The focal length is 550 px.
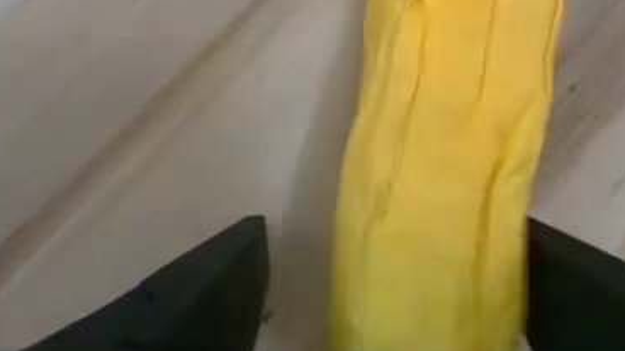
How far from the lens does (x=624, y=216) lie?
0.408 feet

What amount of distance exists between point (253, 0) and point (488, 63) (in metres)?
0.047

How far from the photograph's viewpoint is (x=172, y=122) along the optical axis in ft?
0.348

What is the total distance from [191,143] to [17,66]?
0.034 meters

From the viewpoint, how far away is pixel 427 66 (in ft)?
0.317

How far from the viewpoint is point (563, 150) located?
0.121 m

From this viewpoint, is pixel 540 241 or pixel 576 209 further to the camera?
pixel 576 209

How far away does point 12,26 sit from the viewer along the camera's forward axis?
101 mm

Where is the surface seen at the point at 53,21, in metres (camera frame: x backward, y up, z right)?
(-0.102, 0.029, -0.048)

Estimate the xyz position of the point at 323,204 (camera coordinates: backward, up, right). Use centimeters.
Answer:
(-11.2, -0.6, 0.2)

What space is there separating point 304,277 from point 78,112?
5.3 centimetres

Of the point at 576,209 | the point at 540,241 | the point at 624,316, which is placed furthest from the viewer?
the point at 576,209

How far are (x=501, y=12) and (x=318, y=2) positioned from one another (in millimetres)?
37

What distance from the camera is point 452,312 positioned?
9.4cm

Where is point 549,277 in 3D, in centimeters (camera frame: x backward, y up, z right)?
(-8.8, -1.6, 3.8)

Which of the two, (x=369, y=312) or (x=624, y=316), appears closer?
(x=624, y=316)

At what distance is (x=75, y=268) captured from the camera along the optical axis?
0.103 meters

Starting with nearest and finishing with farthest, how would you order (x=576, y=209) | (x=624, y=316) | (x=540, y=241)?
1. (x=624, y=316)
2. (x=540, y=241)
3. (x=576, y=209)

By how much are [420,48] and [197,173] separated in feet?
0.158

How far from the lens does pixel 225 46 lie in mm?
108

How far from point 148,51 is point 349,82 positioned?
40 mm

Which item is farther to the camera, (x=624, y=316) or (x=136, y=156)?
(x=136, y=156)

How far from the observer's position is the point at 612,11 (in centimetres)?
12.4
